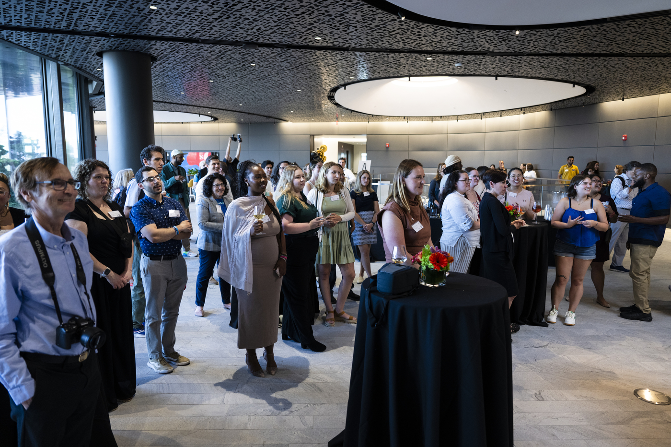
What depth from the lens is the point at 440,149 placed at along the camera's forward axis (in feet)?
59.4

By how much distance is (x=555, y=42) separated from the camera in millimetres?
6469

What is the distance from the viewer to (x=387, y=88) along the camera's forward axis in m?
13.8

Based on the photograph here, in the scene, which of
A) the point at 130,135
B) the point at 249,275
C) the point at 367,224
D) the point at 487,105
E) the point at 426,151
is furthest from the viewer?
the point at 426,151

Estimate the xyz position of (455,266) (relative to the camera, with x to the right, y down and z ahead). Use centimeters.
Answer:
(119, 43, 395)

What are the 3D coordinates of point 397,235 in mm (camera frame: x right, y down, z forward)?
(421, 83, 2697)

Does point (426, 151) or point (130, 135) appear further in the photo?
point (426, 151)

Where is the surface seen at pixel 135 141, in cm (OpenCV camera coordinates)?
(-328, -135, 654)

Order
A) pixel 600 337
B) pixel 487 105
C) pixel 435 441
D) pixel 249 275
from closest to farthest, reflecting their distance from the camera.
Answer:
pixel 435 441, pixel 249 275, pixel 600 337, pixel 487 105

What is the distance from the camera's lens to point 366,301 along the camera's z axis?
1.98 m

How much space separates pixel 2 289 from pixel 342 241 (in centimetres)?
300

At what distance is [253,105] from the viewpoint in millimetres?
14148

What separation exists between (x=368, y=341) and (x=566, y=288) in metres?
4.69

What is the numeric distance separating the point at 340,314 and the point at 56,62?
7.09 m

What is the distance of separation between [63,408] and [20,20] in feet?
19.3

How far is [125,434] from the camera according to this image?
239 centimetres

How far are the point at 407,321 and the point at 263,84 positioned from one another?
9774 millimetres

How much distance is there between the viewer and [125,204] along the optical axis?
3809 mm

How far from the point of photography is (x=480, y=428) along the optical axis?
174cm

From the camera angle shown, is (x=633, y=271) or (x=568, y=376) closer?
(x=568, y=376)

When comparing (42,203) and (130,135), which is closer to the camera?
(42,203)

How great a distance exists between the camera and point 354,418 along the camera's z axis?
6.69ft

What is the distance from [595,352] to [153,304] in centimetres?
379
